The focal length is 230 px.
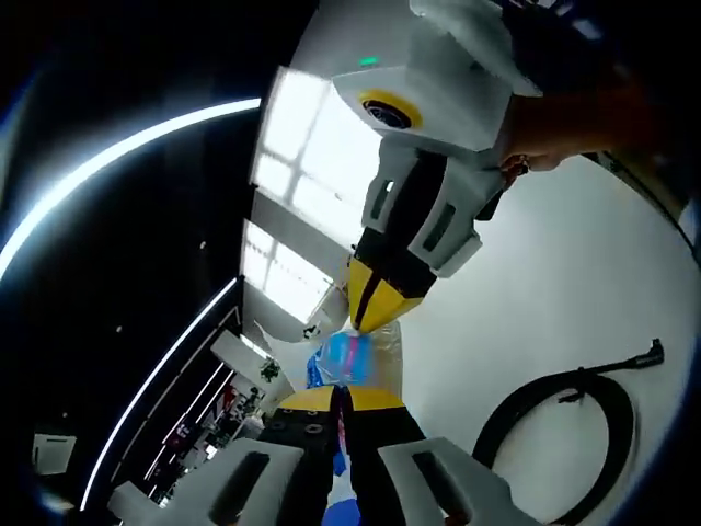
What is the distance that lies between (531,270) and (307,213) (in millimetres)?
3034

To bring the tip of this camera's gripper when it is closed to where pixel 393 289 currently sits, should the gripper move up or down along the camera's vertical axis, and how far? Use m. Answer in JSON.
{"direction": "up", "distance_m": 0.042}

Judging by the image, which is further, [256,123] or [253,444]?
[256,123]

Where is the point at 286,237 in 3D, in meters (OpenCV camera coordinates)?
(-0.941, -0.590, 3.449)

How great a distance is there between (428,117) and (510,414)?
0.673 ft

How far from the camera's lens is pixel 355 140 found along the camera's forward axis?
2.12 meters

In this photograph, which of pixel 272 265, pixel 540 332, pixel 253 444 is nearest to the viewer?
pixel 253 444

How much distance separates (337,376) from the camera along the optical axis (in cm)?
14.2

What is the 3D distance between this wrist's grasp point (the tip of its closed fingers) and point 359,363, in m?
0.03

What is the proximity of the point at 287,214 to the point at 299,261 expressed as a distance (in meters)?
0.84

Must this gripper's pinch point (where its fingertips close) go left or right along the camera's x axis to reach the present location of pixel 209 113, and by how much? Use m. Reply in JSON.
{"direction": "left", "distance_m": 1.241}

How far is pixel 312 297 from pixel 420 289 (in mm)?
4034

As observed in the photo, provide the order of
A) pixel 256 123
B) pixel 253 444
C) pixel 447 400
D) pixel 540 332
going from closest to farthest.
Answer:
pixel 253 444, pixel 540 332, pixel 447 400, pixel 256 123

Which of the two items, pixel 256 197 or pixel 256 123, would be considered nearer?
pixel 256 123

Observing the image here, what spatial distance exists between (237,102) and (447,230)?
98.82 inches

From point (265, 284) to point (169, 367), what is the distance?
285.6cm

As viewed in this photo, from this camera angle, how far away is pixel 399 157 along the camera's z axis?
0.428ft

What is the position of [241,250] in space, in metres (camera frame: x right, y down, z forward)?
(-2.087, -0.498, 4.216)

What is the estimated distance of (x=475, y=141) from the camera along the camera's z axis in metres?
0.07

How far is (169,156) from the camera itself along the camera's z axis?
168.7cm

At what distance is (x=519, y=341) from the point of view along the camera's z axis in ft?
0.58

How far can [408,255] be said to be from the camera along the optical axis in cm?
13.7

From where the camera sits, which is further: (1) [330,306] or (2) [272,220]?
(2) [272,220]

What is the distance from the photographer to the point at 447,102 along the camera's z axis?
2.19 inches

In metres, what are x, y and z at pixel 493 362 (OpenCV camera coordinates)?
(0.152, 0.090, 0.195)

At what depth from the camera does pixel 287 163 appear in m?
2.65

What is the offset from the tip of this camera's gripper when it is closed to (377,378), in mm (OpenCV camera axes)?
(23, 20, 22)
